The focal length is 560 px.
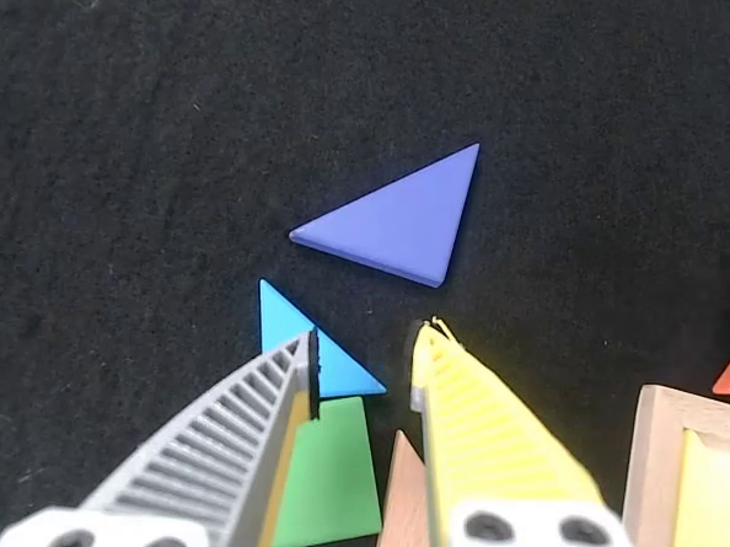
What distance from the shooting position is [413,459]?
0.153 m

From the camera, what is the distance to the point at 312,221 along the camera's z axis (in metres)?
0.165

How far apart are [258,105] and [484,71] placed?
7.7 cm

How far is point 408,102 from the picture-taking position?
7.30 inches

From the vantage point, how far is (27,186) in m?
0.164

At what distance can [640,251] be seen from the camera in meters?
0.183

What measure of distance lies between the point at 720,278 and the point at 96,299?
19.3 centimetres

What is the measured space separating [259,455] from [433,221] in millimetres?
98

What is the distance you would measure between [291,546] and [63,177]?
124 mm

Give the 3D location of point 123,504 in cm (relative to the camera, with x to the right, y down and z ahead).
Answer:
(-3.4, 3.2, 7.8)

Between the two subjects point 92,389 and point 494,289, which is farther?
point 494,289

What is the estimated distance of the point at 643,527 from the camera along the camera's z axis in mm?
160

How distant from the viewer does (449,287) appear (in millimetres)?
173

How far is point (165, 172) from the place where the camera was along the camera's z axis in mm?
170

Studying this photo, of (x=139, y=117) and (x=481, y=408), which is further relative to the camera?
(x=139, y=117)

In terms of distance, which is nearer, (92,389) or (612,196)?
(92,389)

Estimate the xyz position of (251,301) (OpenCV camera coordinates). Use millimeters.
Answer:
(-34, 8, 165)

